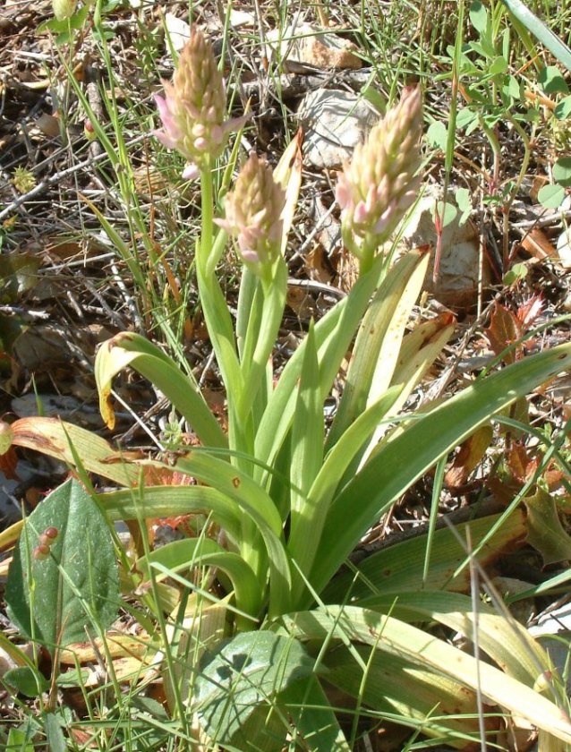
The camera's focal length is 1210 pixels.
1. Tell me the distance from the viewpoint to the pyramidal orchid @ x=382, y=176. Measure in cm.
About 34.3 cm
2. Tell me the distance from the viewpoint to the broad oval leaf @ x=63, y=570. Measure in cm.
About 37.5 cm
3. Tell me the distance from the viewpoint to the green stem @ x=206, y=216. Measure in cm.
About 37.9 cm
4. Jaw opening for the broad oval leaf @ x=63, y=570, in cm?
About 3.5 cm
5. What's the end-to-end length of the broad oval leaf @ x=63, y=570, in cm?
About 5.4 cm
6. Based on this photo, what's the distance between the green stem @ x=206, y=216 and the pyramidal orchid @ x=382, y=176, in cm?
About 6.4 cm
